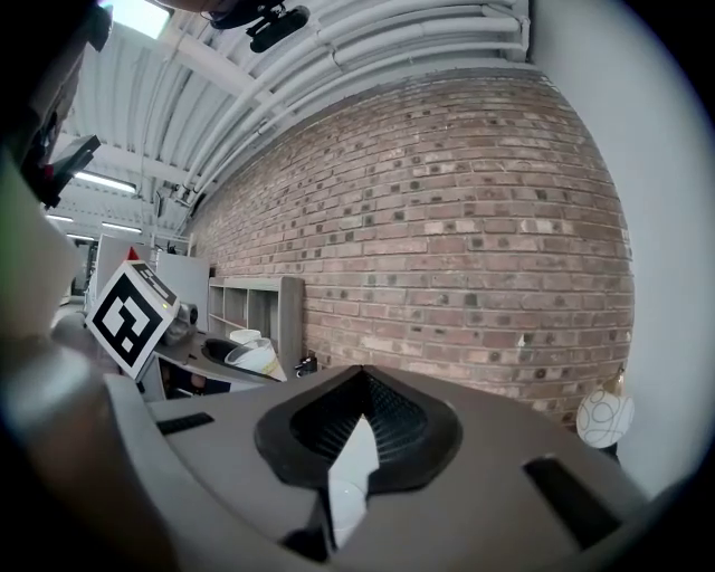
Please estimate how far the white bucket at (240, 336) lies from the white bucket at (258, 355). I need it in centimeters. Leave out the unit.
49.4
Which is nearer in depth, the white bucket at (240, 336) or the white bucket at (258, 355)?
white bucket at (258, 355)
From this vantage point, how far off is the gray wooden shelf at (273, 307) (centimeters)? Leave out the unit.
83.3
